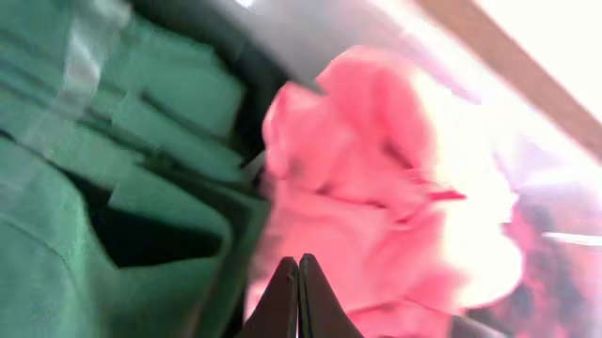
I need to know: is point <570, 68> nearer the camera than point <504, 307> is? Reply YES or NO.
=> NO.
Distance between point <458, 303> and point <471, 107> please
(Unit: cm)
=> 9.8 centimetres.
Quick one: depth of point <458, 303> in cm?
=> 15.3 centimetres.
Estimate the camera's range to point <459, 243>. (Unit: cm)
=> 15.3 centimetres.
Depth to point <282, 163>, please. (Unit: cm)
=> 13.9 centimetres.
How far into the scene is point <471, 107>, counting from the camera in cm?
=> 13.9 centimetres.
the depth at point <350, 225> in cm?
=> 14.2 centimetres.
